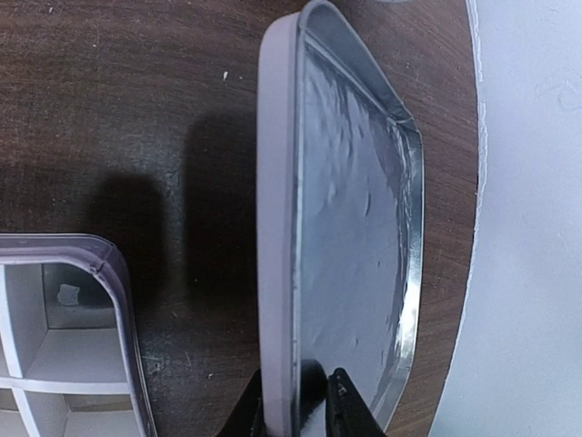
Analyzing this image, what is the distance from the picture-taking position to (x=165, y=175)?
5.41 inches

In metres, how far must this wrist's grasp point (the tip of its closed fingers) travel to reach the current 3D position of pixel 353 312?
0.040

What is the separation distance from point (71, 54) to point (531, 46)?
44.1cm

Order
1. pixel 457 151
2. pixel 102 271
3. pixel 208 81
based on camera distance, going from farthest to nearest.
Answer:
pixel 457 151 > pixel 208 81 > pixel 102 271

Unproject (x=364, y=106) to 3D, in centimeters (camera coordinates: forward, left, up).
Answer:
(13.4, -3.2, 5.1)

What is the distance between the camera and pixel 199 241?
0.481ft

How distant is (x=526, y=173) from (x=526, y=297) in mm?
135

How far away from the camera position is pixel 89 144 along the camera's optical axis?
119 mm

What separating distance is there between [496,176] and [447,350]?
0.206m

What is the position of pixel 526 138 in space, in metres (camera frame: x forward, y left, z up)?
(0.275, -0.261, 0.088)

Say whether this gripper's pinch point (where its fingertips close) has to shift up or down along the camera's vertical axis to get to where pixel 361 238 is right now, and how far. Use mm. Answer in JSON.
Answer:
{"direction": "up", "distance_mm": 45}

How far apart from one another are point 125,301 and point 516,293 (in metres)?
0.352

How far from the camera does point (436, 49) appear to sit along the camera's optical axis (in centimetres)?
23.5

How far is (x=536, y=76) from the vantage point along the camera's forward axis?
256mm

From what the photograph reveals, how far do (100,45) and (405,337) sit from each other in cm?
27.5

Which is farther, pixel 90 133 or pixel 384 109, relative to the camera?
pixel 384 109

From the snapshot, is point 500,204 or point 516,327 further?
point 500,204

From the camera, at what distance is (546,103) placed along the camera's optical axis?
0.249 m

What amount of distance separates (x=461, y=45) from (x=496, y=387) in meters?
0.379

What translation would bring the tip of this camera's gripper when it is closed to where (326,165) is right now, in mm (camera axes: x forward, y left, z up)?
(10, -9, 72)

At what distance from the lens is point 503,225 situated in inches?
11.65

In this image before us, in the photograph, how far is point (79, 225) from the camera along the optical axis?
0.118 meters

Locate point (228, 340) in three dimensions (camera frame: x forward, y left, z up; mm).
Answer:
(155, 36, -67)

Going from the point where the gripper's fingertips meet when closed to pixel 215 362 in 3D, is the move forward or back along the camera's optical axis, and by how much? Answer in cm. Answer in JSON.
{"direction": "forward", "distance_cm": 5.9}

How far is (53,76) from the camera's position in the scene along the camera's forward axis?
0.106 m

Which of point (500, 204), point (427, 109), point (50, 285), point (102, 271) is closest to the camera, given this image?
point (102, 271)

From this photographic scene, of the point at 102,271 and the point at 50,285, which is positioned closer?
the point at 102,271
